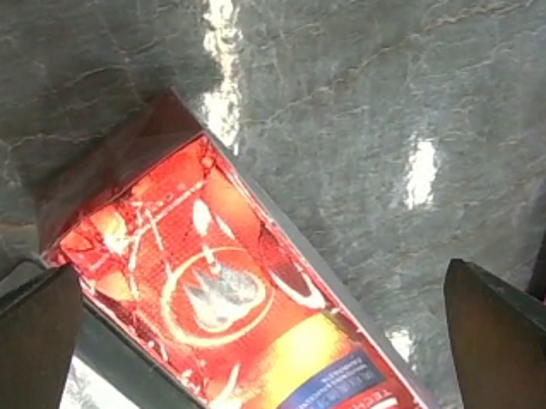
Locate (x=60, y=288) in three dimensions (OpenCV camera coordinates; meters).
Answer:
(-0.043, 0.017, 0.136)

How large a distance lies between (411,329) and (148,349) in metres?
0.134

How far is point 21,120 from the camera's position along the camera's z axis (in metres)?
0.197

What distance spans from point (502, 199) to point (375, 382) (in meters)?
0.095

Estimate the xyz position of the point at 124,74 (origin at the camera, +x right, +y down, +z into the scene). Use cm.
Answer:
(-4.5, -3.9, 20.2)

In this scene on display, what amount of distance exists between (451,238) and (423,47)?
0.082 metres

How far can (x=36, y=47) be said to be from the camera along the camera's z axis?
190mm

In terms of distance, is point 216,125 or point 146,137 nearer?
point 146,137

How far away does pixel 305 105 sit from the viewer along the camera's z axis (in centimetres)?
22.7

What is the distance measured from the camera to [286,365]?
0.221 meters

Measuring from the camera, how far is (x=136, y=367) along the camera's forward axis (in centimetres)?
21.3

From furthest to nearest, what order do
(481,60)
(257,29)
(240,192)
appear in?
(481,60), (257,29), (240,192)

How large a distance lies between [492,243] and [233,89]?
0.137 metres

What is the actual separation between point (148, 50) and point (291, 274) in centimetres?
8.0

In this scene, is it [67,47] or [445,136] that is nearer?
[67,47]

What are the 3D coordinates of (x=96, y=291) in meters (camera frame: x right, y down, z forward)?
(-0.047, 0.023, 0.180)

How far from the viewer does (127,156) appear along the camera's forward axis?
18.1cm

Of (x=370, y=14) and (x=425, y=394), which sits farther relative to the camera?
(x=425, y=394)

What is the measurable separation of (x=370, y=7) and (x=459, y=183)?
8.3 cm

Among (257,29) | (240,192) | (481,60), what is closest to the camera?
(240,192)

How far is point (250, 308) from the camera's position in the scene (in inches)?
8.07

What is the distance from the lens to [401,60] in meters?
0.233

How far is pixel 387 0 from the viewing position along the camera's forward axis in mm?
222
